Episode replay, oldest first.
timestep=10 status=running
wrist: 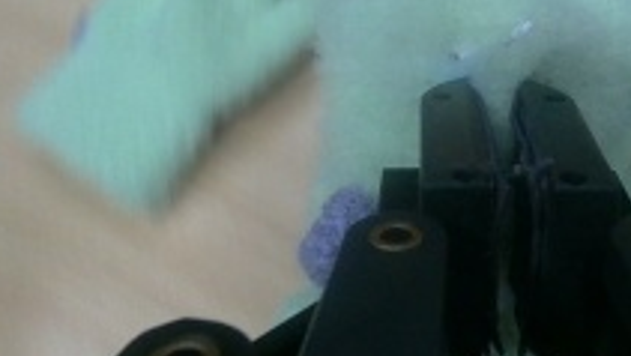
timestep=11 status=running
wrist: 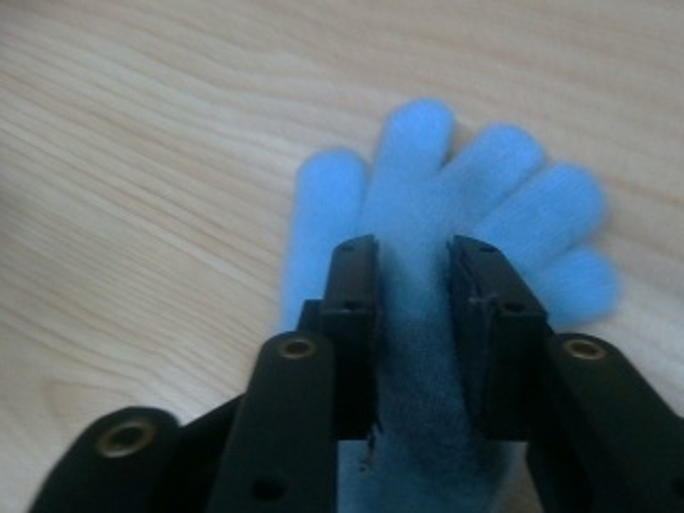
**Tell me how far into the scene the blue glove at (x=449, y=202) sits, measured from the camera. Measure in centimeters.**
11.4

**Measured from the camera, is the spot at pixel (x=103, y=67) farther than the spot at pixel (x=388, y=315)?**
Yes.

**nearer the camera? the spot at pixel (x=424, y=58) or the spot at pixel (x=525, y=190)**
spot at pixel (x=525, y=190)

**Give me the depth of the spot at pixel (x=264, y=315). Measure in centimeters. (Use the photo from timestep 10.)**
18.6

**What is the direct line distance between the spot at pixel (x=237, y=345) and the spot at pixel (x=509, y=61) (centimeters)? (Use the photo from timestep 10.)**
8.0

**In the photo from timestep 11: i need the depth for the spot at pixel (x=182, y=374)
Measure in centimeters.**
12.9

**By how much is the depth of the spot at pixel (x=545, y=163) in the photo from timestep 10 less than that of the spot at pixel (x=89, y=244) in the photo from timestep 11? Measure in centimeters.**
6.9

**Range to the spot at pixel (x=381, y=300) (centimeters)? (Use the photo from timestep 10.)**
6.5

